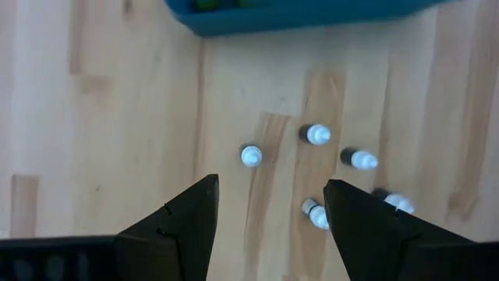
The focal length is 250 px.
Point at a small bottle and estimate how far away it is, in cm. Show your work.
Pixel: (314, 133)
Edge pixels: (314, 124), (314, 144)
Apparent size = 144 - 124 = 20 px
True size ~ 1.8 cm
Distance from the camera = focal length * true size / apparent size = 250 * 1.8 / 20 = 22.5 cm
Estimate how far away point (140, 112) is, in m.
0.236
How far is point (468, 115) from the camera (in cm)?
27.0
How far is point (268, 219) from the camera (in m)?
0.258
